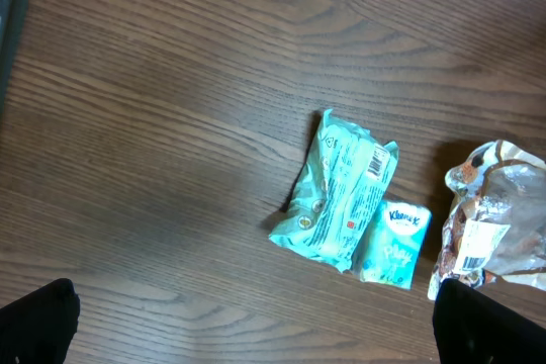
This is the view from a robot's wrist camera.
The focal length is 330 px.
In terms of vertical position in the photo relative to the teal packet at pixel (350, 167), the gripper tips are further down.
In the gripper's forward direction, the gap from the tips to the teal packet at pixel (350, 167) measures 18.0 centimetres.
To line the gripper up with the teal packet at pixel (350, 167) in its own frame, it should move 9.1 centimetres to the right and 3.6 centimetres down.
